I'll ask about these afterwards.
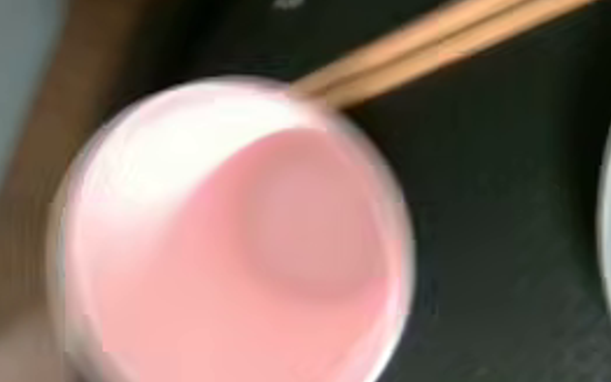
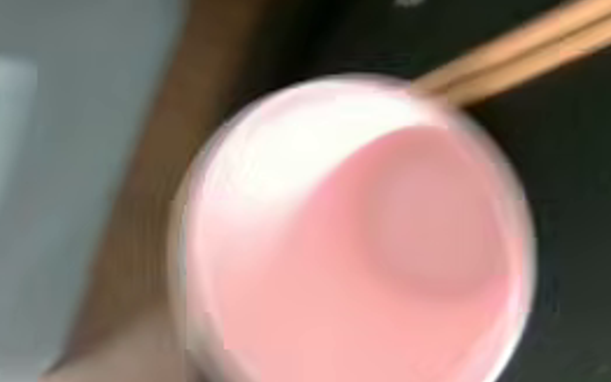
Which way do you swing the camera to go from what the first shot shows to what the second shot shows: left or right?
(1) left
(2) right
1
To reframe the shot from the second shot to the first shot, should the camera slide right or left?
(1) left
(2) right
2
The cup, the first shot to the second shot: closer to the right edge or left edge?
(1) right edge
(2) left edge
1
